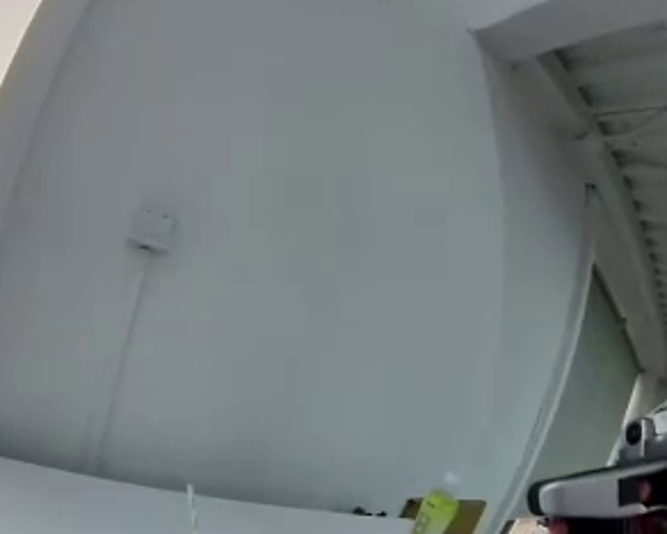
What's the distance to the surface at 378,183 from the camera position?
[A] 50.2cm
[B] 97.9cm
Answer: [B] 97.9cm
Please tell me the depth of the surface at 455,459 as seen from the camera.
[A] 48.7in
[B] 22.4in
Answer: [A] 48.7in
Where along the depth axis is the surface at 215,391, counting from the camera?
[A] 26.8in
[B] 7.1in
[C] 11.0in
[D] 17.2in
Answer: [A] 26.8in
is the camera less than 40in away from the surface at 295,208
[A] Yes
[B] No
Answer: [A] Yes
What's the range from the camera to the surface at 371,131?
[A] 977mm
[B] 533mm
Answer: [A] 977mm
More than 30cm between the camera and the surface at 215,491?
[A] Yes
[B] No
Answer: [A] Yes
